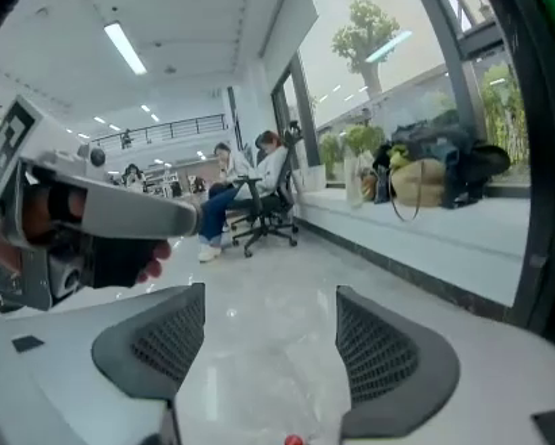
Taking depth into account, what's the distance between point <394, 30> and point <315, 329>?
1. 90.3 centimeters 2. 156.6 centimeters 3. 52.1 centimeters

2. 156.6 centimeters

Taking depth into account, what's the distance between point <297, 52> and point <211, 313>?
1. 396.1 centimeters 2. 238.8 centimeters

2. 238.8 centimeters

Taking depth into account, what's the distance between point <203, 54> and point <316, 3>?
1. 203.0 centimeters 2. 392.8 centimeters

1. 203.0 centimeters

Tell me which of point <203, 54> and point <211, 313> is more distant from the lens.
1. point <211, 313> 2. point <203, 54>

2. point <203, 54>

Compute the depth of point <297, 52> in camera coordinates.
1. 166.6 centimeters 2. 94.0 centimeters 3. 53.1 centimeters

1. 166.6 centimeters

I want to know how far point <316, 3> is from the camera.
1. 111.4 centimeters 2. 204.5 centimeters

1. 111.4 centimeters

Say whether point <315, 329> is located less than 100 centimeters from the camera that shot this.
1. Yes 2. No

1. Yes

